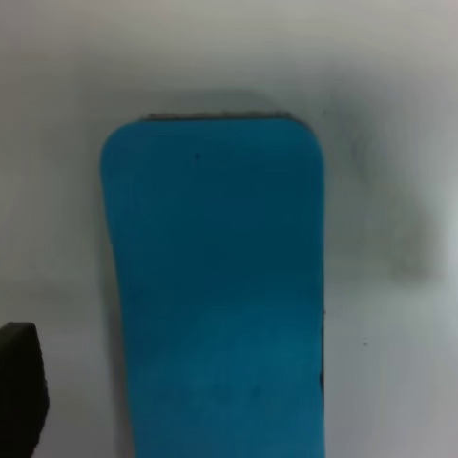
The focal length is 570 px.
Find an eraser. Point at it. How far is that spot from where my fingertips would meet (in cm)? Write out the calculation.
Where the fingertips would meet: at (285, 380), depth ≈ 12.0 cm
Eraser: at (218, 287), depth ≈ 14.0 cm
Ahead = object depth - fingertip depth = 14.0 - 12.0 = 2.0 cm
Right of the fingertips ≈ -1.5 cm
Down from the fingertips ≈ -1.7 cm
Total distance = √(ahead² + right² + down²) = √(2.0² + (-1.5)² + (-1.7)²) = 3.0 cm
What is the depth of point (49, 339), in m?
0.168
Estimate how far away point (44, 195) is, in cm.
15.5
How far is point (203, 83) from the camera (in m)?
0.138
